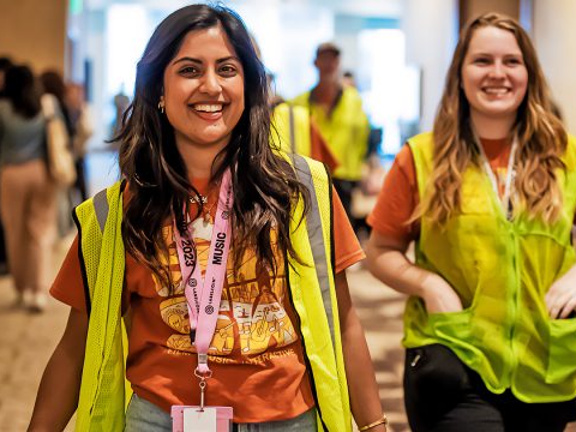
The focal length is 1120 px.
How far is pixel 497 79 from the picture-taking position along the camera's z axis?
2.83 metres

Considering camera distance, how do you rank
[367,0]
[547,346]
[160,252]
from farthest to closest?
[367,0]
[547,346]
[160,252]

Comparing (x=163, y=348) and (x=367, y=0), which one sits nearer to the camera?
(x=163, y=348)

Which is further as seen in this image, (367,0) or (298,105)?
(367,0)

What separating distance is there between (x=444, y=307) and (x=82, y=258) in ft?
3.32

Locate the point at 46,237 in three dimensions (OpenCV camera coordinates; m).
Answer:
(-1.69, 0.15, 7.92)

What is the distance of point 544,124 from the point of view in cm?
283

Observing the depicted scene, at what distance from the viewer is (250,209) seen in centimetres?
205

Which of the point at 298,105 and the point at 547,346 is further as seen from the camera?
the point at 298,105

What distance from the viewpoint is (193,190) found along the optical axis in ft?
6.83

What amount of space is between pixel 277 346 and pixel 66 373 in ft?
1.38

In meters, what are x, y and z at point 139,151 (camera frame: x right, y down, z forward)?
(-0.28, -0.12, 2.11)

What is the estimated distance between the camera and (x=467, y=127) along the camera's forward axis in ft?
9.61

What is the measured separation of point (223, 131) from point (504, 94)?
1.02m

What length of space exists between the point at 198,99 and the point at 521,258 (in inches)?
41.5

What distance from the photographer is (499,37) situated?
2.85 m

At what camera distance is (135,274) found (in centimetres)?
207

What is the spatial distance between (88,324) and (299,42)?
1825cm

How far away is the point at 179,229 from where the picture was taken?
2.05 m

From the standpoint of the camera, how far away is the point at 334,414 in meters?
2.08

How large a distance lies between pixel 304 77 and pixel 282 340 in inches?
713

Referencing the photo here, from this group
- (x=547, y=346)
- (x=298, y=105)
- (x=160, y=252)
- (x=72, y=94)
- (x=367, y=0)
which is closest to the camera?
(x=160, y=252)

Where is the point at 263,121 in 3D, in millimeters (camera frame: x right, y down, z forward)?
(-47, -180, 2151)
